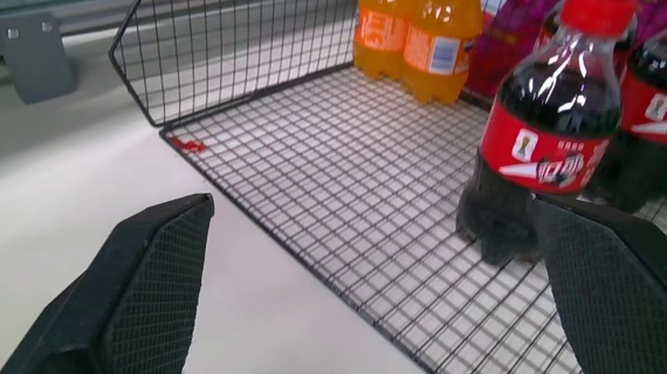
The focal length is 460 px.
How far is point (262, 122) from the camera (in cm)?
38.0
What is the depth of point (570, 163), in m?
0.227
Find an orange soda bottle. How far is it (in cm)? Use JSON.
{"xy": [445, 28], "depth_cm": 37.9}
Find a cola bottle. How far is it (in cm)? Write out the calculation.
Pixel: (551, 126)
Endpoints: (496, 97), (603, 153)
Size in the image = √((603 − 496)² + (153 − 97)²) = 121 px
Real size ≈ 5.9 cm
Depth = focal length × real size / size in the image = 460 × 5.9 / 121 = 22.4 cm
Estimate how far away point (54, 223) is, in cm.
27.3
